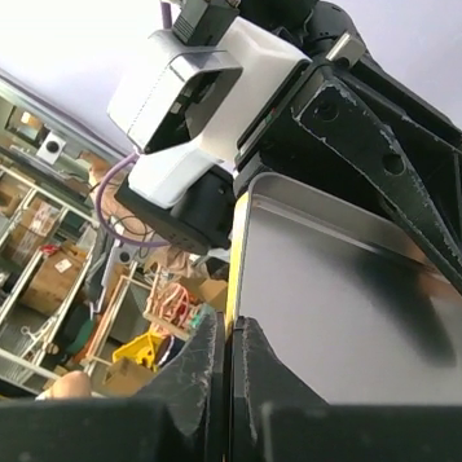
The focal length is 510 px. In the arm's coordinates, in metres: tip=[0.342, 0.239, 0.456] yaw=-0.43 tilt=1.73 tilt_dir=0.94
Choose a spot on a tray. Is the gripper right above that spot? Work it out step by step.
Tray: at (351, 307)
Spot straight below the gripper: (312, 371)
Offset right in the picture ≈ 0.013 m
Offset up in the picture ≈ 0.029 m
Picture right, in the arm's axes = (cos(yaw), sin(yaw)) = (cos(-0.43), sin(-0.43)) = (0.909, -0.417)
Picture up, in the arm's axes = (-sin(yaw), cos(yaw)) = (0.417, 0.909)
Move = offset right × picture right + offset up × picture up = 0.013 × (0.909, -0.417) + 0.029 × (0.417, 0.909) = (0.024, 0.021) m
Target = tip + move = (0.342, 0.239) + (0.024, 0.021) = (0.366, 0.260) m
Length of the move = √(0.024² + 0.021²) = 0.032 m
Lined up (within 0.02 m)? 0.032 ≥ 0.02, so no
